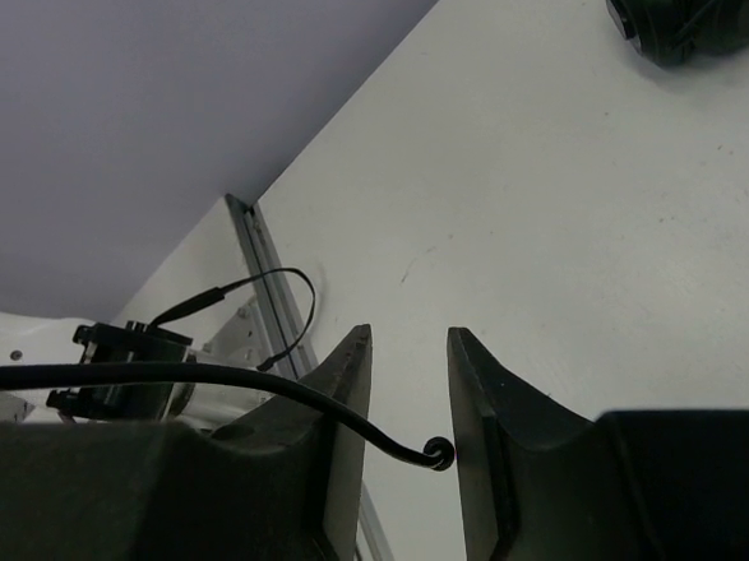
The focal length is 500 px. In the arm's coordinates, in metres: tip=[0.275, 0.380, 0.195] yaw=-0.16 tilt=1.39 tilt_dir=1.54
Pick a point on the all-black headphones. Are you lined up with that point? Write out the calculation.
All-black headphones: pixel (676, 0)
Where the gripper would land if lowered straight down: (611, 433)
Error right in the picture ≈ 0.109 m
Error up in the picture ≈ 0.238 m
Picture right, in the arm's axes = (cos(yaw), sin(yaw)) = (cos(-0.16), sin(-0.16)) = (0.987, -0.159)
Picture up, in the arm's axes = (-sin(yaw), cos(yaw)) = (0.159, 0.987)
Move = error right × picture right + error up × picture up = 0.109 × (0.987, -0.159) + 0.238 × (0.159, 0.987) = (0.145, 0.218) m
Target = tip + move = (0.275, 0.380) + (0.145, 0.218) = (0.420, 0.598) m
Length of the move = √(0.145² + 0.218²) = 0.262 m
Lined up (within 0.02 m)? 0.262 ≥ 0.02, so no
